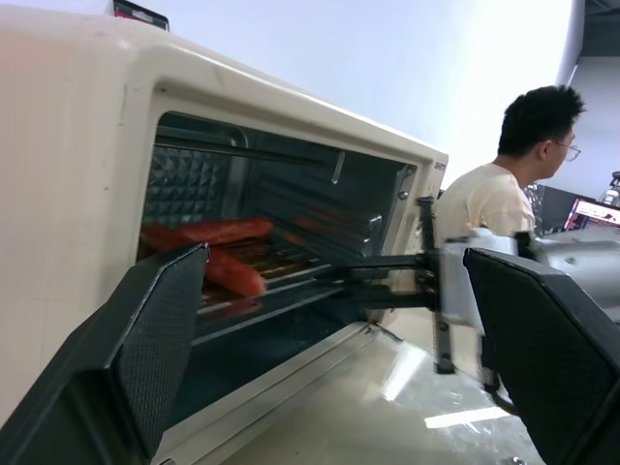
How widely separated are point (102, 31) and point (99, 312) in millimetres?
84

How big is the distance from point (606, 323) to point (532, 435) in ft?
0.086

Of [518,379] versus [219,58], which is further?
[219,58]

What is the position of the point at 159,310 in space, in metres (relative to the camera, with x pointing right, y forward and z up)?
(-0.028, 0.071, -0.014)

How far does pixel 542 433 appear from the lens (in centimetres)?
7.0

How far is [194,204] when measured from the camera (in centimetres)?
44.2

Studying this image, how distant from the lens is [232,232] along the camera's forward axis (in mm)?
353

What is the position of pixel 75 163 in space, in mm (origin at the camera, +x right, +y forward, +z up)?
(-69, 110, 21)

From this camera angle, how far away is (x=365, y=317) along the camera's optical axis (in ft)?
1.385

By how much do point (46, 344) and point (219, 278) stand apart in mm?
138

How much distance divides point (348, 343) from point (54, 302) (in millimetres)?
281

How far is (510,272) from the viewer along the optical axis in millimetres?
82

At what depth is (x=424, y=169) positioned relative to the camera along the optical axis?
1.100ft

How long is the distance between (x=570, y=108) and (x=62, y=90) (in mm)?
1276

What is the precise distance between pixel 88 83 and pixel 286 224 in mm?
359

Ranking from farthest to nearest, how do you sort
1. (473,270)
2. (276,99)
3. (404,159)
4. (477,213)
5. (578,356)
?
(477,213) > (404,159) > (276,99) > (473,270) > (578,356)

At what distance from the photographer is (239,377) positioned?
0.918 ft

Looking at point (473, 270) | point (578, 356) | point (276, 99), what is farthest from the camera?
point (276, 99)

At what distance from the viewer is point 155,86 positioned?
109 mm

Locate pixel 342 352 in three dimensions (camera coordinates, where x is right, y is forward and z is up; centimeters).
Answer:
(2.9, 34.6, -10.7)

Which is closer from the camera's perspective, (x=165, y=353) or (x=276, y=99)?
(x=165, y=353)

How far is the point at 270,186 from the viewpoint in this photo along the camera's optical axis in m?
0.474

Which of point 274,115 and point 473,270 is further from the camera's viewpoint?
point 274,115
